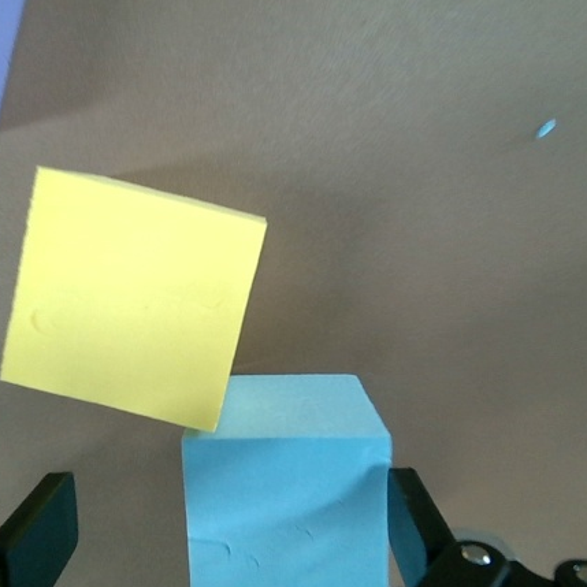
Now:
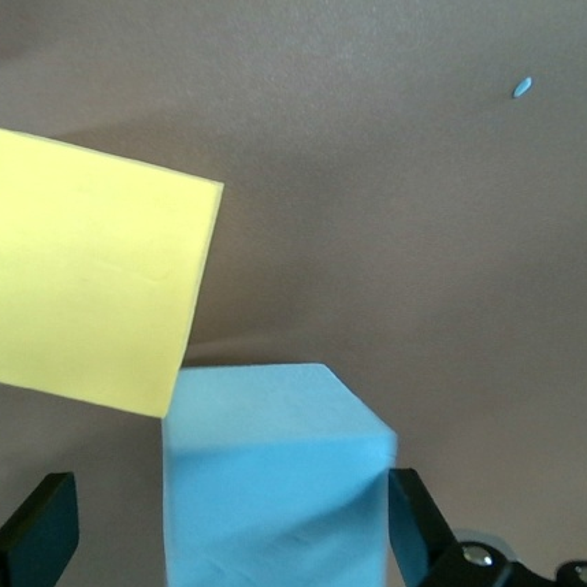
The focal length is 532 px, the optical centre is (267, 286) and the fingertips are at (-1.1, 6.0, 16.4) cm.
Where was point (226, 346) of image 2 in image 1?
[266, 360]
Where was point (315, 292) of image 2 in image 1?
[349, 314]
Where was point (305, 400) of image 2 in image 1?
[322, 404]
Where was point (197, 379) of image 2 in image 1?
[232, 385]
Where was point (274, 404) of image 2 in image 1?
[291, 407]
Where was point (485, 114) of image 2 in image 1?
[509, 154]
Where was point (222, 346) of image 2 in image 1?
[263, 360]
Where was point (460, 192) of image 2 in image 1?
[486, 226]
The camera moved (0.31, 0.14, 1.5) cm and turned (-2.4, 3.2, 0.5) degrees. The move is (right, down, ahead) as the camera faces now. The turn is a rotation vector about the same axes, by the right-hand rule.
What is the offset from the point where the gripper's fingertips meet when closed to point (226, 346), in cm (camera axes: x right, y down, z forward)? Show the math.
In image 1: (266, 360)
Lens distortion: small
Corrected for the turn = (266, 360) rotated by (2.4, -3.2, -0.5) degrees = (237, 338)
Parallax in x = 237 - 226 = 11 px
Pixels from centre = 237 - 267 = -30 px
Depth = (focal length · move right - pixels from centre · move ahead) / parallax = (532 · 0.31 - (-30) · 1.5) / 11 = (164.92 - (-45)) / 11 = 209.92 / 11 = 19.1 cm
Right of the camera = (x - centre x) · depth / focal length = (226 - 267) · 19.1 / 532 = -1.5 cm
Down from the camera = (y - centre y) · depth / focal length = (346 - 286) · 19.1 / 532 = 2.2 cm
Offset = (right, down, depth) - fingertips = (-1.5, 2.2, 19.1) - (-1.1, 6.0, 16.4) = (-0.4, -3.8, 2.7) cm
Would closing now pinch that exact spot? no
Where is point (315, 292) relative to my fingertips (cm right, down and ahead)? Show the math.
In image 1: (349, 314)
Lens distortion: small
Corrected for the turn = (349, 314) rotated by (2.4, -3.2, -0.5) degrees = (319, 291)
Parallax in x = 319 - 315 = 4 px, too small to triangulate
Depth ≈ 18.8 cm
Right of the camera = (x - centre x) · depth / focal length = (315 - 267) · 18.8 / 532 = 1.7 cm
Down from the camera = (y - centre y) · depth / focal length = (292 - 286) · 18.8 / 532 = 0.2 cm
Offset = (right, down, depth) - fingertips = (1.7, 0.2, 18.8) - (-1.1, 6.0, 16.4) = (2.8, -5.8, 2.4) cm
Would closing now pinch that exact spot? no
